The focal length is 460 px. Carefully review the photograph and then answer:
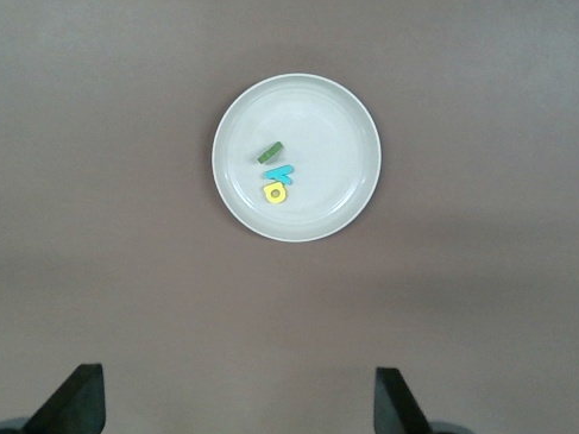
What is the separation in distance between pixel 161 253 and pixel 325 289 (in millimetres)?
218

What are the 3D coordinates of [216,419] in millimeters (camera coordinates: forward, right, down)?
(653, -104, 287)

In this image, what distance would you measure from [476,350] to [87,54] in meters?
0.63

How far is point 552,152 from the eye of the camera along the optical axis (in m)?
0.57

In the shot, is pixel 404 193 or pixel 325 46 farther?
pixel 404 193

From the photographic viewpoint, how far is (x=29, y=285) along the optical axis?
59.3 cm

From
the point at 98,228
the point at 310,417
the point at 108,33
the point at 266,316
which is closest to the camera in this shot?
the point at 108,33

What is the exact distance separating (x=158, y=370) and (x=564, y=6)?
0.68 metres

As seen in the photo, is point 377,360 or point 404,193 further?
point 377,360

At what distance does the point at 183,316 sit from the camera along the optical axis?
0.61 meters

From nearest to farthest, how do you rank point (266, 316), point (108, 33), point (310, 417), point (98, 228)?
point (108, 33)
point (98, 228)
point (266, 316)
point (310, 417)

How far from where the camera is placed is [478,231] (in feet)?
1.95

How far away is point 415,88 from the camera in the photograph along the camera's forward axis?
547mm

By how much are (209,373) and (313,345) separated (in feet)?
0.49

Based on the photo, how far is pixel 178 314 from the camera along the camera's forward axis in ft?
2.00

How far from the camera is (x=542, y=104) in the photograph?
557mm

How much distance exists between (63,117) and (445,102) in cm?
45.8

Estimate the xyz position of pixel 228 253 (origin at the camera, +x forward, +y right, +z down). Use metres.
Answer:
(0.591, -0.079, 0.047)

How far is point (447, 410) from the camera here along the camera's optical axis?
2.165 ft

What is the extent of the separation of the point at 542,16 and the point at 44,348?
2.478ft

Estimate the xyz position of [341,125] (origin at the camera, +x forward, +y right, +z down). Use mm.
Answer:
(547, 61, -109)

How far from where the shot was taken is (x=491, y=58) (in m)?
0.54
